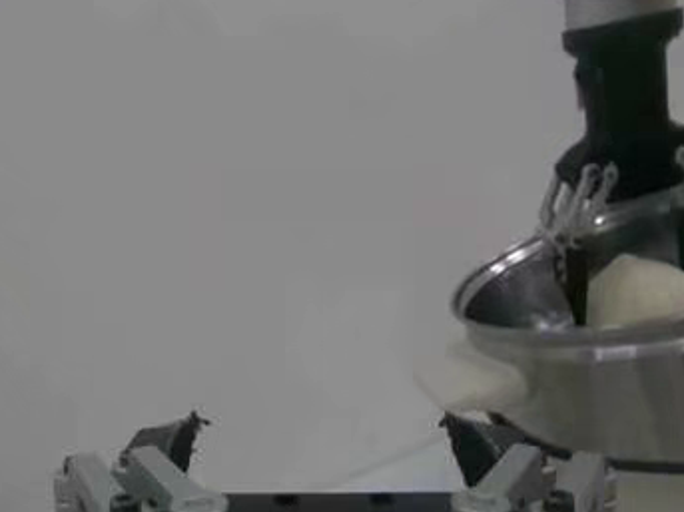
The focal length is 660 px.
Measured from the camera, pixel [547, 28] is 28 inches away.
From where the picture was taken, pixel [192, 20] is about 26 inches away.
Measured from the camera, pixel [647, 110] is 16 inches away.
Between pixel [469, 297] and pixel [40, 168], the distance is 18 inches.
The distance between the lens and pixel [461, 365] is 15 inches.
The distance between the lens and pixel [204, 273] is 27 inches.
